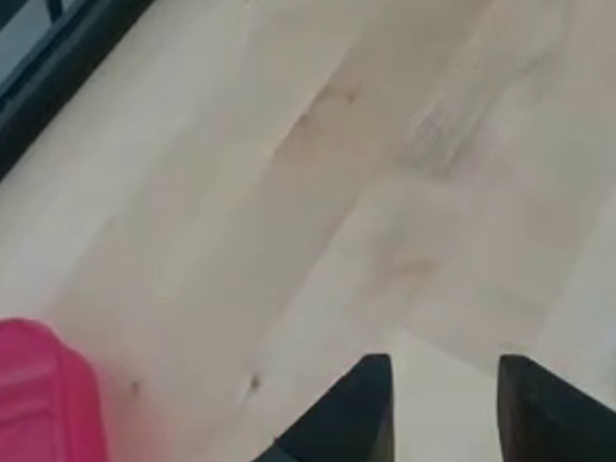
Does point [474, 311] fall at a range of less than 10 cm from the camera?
Nope.
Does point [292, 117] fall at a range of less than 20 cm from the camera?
Nope.
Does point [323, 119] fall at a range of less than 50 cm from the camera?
Yep.
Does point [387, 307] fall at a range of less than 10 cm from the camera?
Nope.
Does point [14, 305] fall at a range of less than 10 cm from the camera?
Nope.
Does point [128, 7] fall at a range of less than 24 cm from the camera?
Nope.
